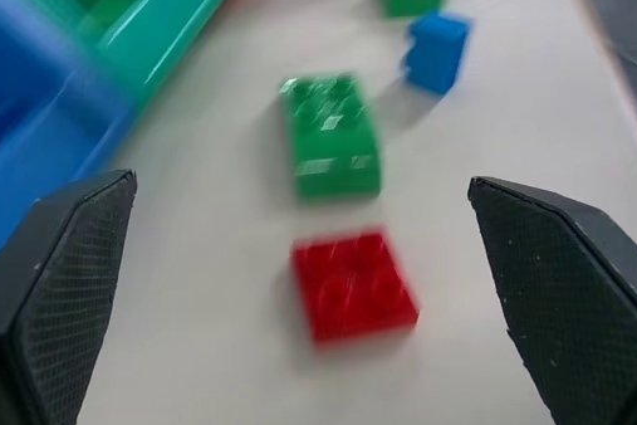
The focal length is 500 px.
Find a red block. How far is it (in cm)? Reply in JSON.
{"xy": [353, 286], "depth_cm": 15.1}
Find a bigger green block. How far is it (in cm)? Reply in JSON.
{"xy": [331, 131], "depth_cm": 19.1}
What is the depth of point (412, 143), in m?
0.210
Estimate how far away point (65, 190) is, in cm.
8.5
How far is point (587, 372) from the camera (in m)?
0.067
